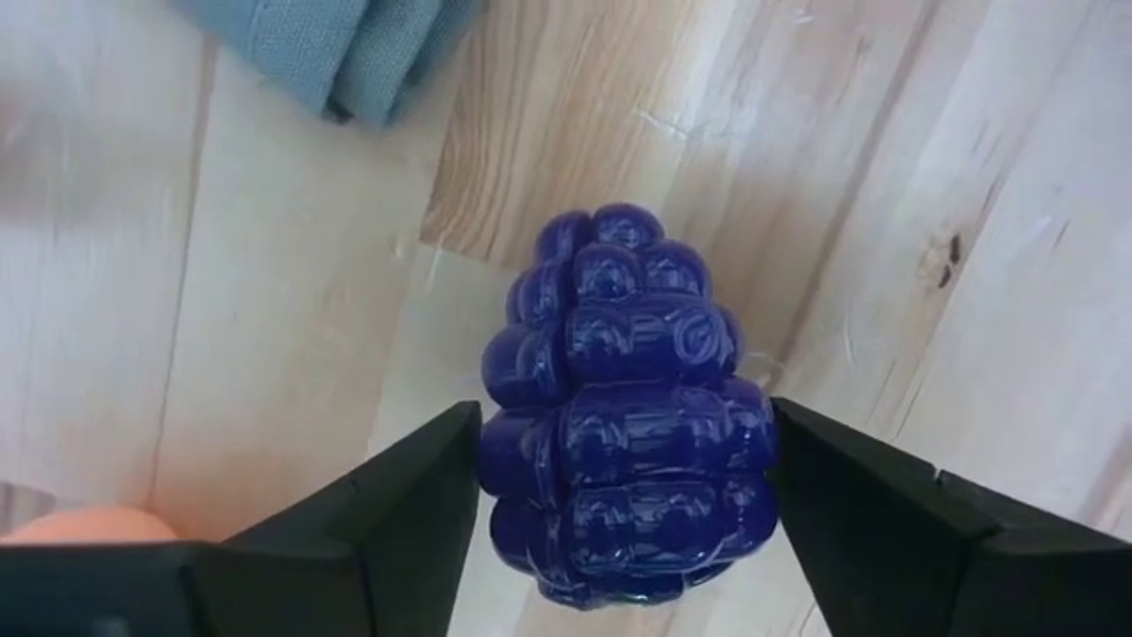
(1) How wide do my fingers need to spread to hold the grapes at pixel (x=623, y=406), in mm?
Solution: 41 mm wide.
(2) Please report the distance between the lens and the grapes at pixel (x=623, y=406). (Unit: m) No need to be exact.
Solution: It's 0.08 m away.
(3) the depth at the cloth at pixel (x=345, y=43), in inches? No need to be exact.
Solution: Depth: 3 in.
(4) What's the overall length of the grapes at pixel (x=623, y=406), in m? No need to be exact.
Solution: I'd guess 0.06 m.
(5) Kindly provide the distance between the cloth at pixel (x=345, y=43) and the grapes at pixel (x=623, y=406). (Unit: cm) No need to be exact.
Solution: It comes to 7 cm.
